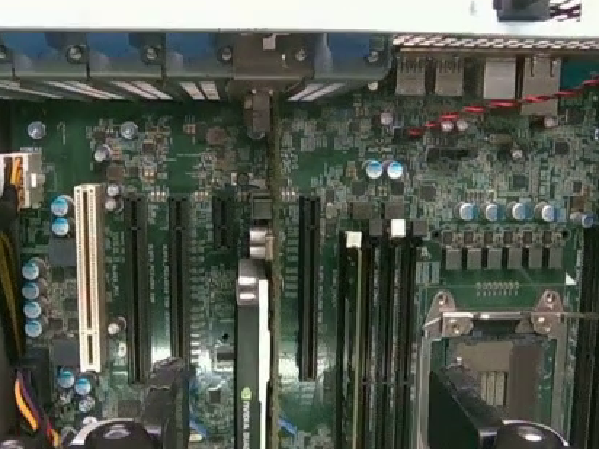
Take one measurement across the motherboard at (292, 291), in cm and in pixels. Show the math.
True size ≈ 27.7 cm
Edge pixels: (22, 289), (588, 294)
Size in pixels = √((588 - 22)² + (294 - 289)²) = 566 px
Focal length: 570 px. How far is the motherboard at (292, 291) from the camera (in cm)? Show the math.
Depth = focal length · true size / size in pixels = 570 · 27.7 / 566 = 27.9 cm
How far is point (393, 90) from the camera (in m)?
0.261
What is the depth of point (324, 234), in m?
0.277
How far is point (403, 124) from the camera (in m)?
0.274
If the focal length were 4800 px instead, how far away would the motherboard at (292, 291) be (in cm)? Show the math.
Depth = focal length · true size / size in pixels = 4800 · 27.7 / 566 = 234.9 cm
